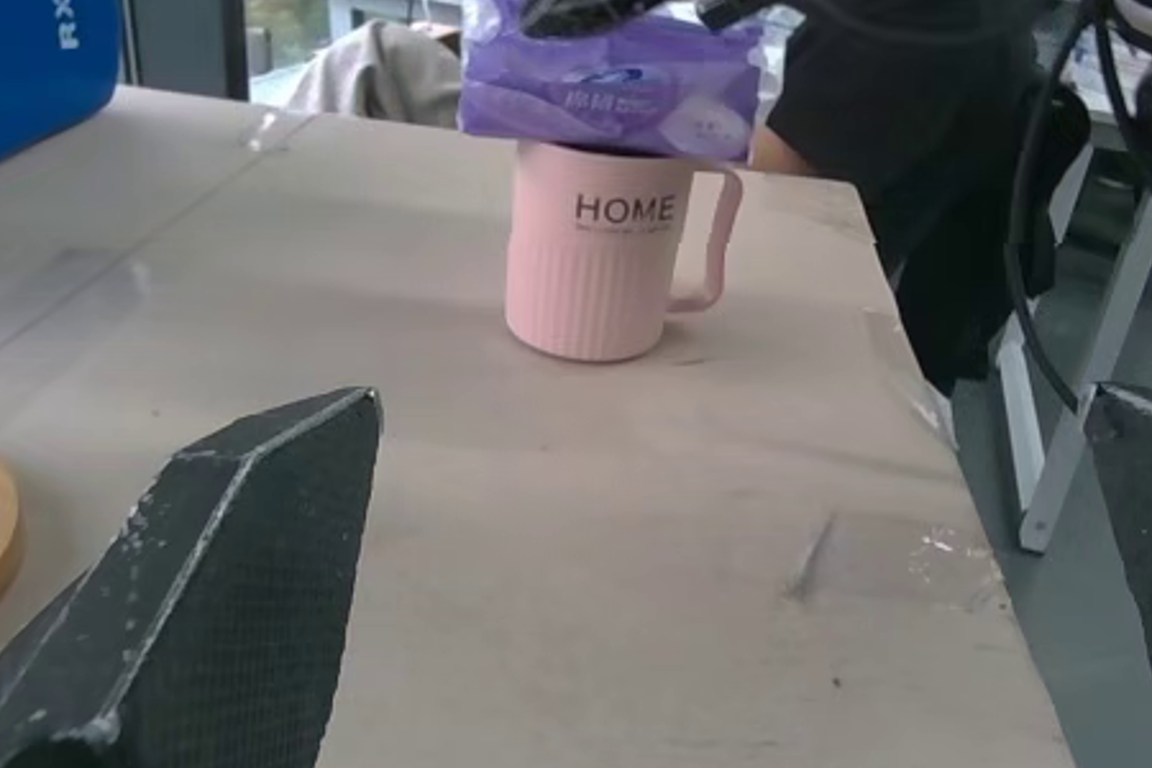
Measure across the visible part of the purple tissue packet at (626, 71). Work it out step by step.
True size ≈ 11.0 cm
Opposite edges: (464, 52), (758, 88)
Size in the image = √((758 − 464)² + (88 − 52)²) = 296 px
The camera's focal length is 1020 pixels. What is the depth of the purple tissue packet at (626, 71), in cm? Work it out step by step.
Distance from the camera = focal length × true size ÷ size in the image = 1020 × 11.0 ÷ 296 = 37.9 cm
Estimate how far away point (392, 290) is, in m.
0.48
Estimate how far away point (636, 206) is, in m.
0.41
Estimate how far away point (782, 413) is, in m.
0.43
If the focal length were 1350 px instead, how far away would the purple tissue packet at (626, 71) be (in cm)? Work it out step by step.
Distance from the camera = focal length × true size ÷ size in the image = 1350 × 11.0 ÷ 296 = 50.2 cm
